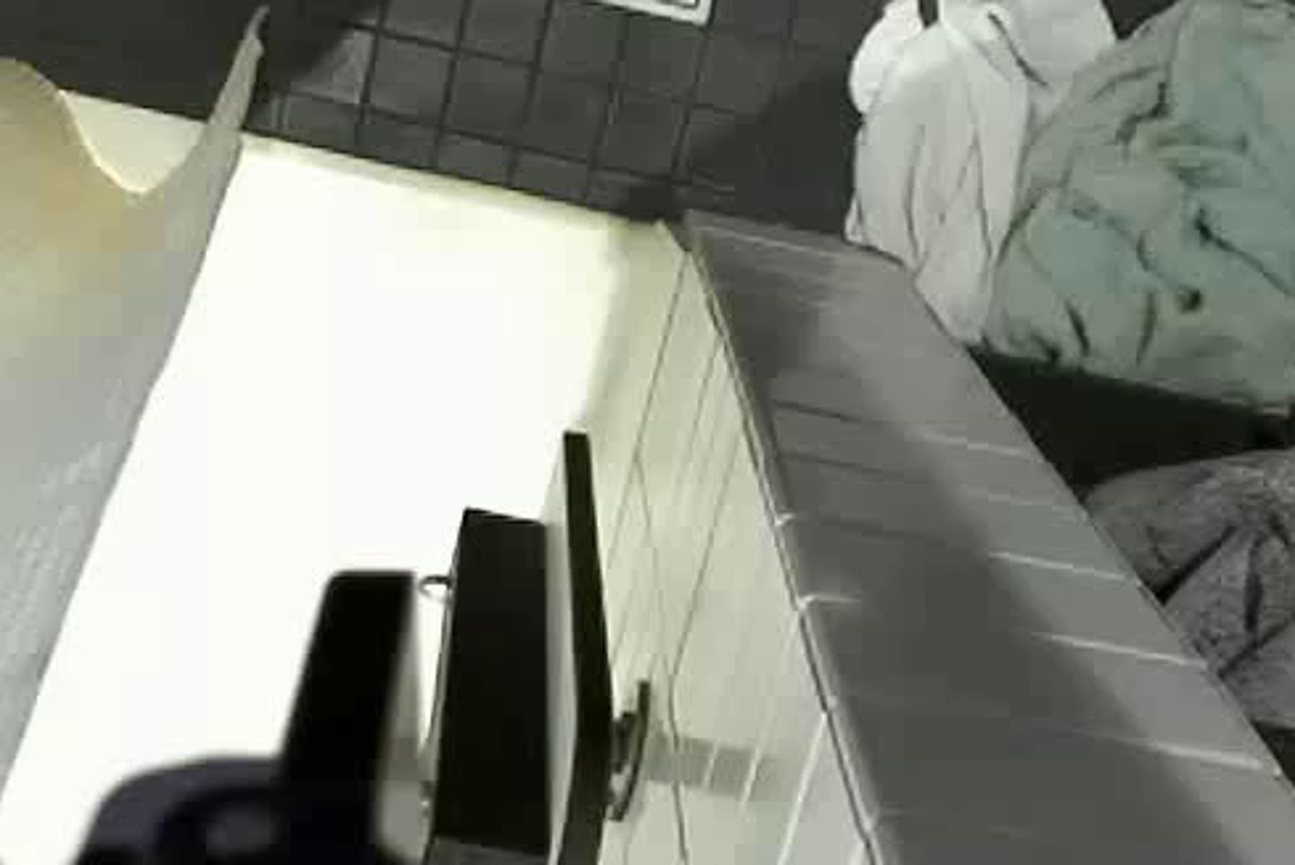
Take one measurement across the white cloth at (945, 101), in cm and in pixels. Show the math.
Real size ≈ 12.2 cm
Edges: (854, 60), (1028, 139)
Size in pixels = sqrt((1028 - 854)^2 + (139 - 60)^2) = 191 px
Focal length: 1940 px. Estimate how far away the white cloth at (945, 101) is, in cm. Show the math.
Depth = focal length * real size / size in pixels = 1940 * 12.2 / 191 = 123.9 cm
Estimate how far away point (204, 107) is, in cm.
127.5
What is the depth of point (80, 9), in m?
1.251
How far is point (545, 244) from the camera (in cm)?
130.4
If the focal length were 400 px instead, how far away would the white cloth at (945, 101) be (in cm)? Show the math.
Depth = focal length * real size / size in pixels = 400 * 12.2 / 191 = 25.5 cm
